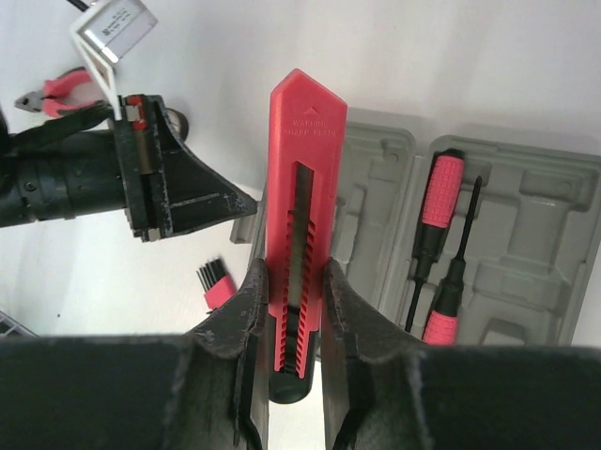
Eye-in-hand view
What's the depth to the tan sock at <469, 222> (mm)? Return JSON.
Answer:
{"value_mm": null}
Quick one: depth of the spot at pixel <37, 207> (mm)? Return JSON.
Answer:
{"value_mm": 223}
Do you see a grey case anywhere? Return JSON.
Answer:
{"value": true}
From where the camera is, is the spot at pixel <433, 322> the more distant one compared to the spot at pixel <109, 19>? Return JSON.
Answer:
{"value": true}
